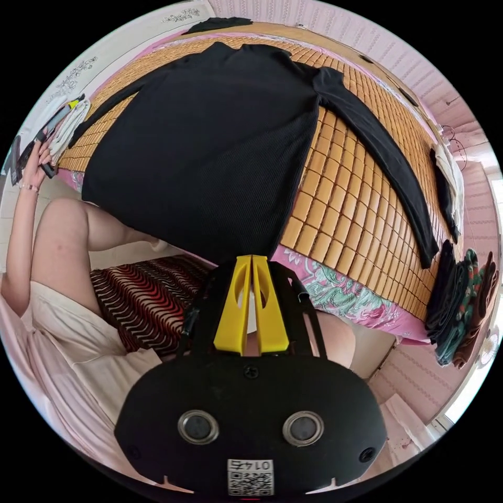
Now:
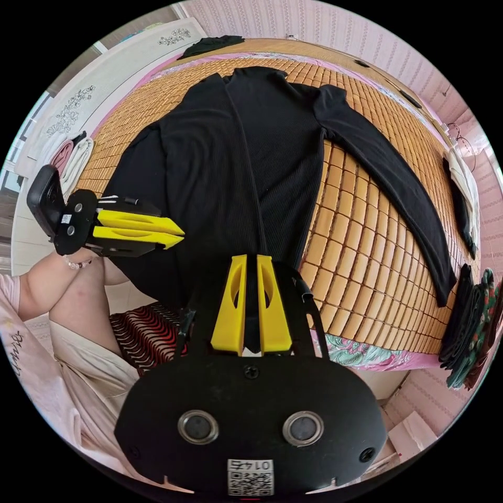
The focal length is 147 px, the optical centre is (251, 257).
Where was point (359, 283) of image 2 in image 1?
[350, 219]
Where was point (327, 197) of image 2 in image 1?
[320, 145]
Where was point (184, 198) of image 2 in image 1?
[189, 135]
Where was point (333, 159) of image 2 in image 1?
[326, 119]
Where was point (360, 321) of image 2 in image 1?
[353, 257]
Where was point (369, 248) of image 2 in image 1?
[357, 191]
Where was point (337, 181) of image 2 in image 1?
[329, 135]
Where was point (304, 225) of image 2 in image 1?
[300, 161]
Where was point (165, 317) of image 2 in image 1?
[150, 274]
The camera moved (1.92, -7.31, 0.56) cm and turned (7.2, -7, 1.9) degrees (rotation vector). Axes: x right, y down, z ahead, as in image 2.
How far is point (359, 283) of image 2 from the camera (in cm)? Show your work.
Match in image 1: (350, 219)
Lens distortion: too large to triangulate
Depth by eye: about 16.5 cm
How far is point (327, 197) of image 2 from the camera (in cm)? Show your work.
Match in image 1: (320, 145)
Lens distortion: too large to triangulate
Depth by eye: about 17.5 cm
